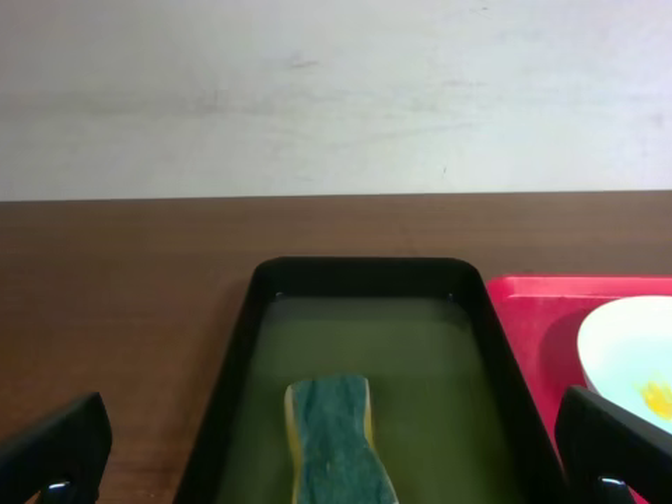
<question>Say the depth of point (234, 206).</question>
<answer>~60.4 centimeters</answer>
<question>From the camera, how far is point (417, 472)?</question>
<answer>~26.4 centimeters</answer>
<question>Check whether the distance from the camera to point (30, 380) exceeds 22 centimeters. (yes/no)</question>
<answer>yes</answer>
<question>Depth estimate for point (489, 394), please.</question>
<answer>~31.3 centimeters</answer>
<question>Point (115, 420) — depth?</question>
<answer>~30.5 centimeters</answer>
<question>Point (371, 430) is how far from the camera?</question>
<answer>~28.0 centimeters</answer>
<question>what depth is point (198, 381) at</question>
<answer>~33.4 centimeters</answer>
